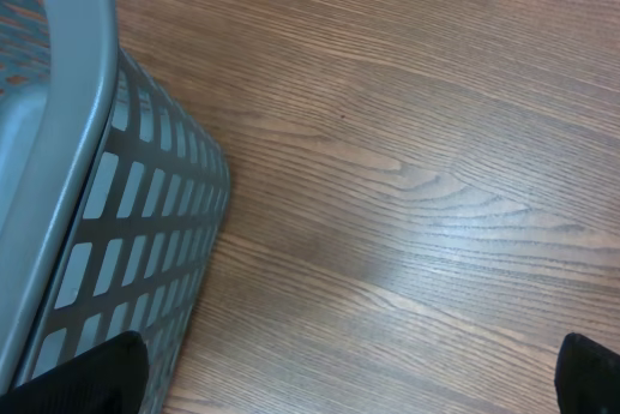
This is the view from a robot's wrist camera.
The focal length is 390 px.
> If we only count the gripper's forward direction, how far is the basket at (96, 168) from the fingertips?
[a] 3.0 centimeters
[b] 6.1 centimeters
[b]
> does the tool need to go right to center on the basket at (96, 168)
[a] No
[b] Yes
[a]
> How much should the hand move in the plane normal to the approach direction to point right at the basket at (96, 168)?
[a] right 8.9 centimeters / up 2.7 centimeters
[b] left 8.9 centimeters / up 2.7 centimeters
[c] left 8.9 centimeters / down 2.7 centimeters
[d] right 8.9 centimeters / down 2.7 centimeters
[b]
